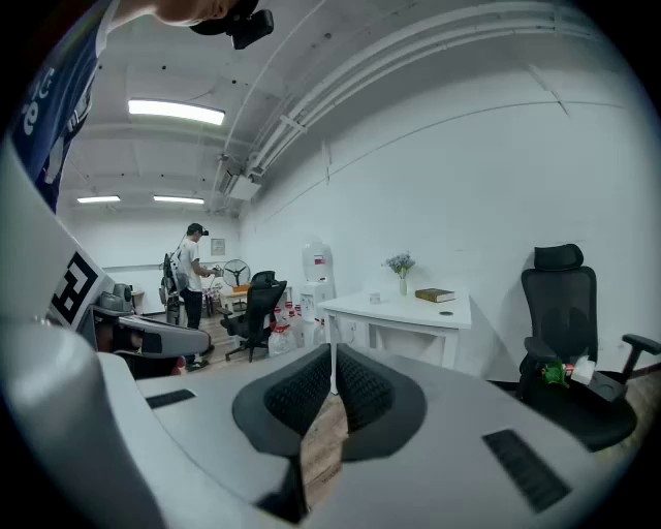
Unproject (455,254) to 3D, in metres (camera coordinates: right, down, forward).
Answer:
(0.905, -0.091, 0.979)

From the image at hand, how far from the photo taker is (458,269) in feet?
3.196

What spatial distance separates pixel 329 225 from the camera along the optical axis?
188.1 centimetres

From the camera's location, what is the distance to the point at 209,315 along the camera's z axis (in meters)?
3.705

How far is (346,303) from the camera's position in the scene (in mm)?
1083

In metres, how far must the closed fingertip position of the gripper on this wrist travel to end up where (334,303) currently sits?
1.023

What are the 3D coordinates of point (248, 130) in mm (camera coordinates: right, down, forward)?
(-1521, -2452, 2077)

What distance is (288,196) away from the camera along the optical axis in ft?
8.424

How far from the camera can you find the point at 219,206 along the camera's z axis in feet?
13.625

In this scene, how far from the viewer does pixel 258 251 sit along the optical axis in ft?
12.018

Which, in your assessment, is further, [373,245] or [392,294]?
[373,245]

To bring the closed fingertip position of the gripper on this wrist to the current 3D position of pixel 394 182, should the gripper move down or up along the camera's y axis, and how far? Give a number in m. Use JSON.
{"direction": "up", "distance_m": 0.828}

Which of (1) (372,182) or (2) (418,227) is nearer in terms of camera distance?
(2) (418,227)

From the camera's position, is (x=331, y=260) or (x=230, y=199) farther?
(x=230, y=199)

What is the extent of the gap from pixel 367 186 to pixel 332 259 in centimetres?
91.7

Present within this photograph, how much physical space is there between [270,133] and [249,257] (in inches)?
127.05

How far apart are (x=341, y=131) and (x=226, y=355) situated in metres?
3.324

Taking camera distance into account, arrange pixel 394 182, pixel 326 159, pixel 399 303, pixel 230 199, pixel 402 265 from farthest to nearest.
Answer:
pixel 230 199 → pixel 326 159 → pixel 394 182 → pixel 402 265 → pixel 399 303

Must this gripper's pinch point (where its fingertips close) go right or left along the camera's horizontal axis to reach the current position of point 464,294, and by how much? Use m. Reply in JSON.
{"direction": "right", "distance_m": 0.927}

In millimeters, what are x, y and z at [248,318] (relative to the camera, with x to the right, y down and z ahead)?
(-892, 547, 1491)

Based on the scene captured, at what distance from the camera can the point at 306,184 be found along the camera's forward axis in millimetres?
2200

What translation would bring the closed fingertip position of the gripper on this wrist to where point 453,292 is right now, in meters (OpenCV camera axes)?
(0.778, 0.112, 0.741)

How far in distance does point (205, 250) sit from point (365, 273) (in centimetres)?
518.1

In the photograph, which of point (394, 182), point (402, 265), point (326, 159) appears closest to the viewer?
point (402, 265)

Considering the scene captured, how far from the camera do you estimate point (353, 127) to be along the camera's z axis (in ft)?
5.009

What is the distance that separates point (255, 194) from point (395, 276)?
4.230 m

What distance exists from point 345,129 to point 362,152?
1.726 ft
